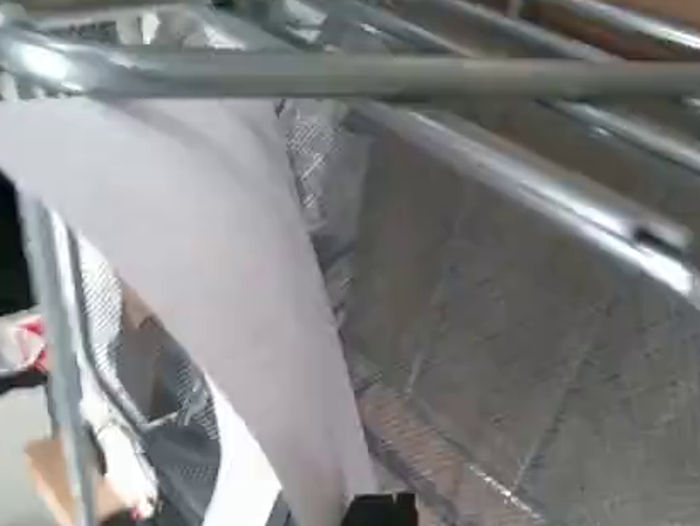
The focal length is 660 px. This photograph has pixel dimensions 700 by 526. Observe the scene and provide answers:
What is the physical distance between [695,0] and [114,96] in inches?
9.83

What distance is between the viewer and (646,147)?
176 mm

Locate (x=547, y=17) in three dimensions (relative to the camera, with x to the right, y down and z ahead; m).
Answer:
(0.095, -0.117, 0.321)

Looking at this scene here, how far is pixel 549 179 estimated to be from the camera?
0.136 m

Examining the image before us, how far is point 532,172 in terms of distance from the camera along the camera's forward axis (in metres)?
0.138

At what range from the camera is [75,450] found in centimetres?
20.4

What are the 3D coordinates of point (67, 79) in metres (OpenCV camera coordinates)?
(-0.055, -0.035, 0.134)

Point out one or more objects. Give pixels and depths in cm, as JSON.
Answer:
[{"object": "raised bar", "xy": [418, 75], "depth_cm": 15.9}]

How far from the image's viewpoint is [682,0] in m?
0.282

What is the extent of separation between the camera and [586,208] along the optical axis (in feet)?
0.426

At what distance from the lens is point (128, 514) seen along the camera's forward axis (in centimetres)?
123.2

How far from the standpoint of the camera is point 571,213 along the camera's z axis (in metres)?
0.133
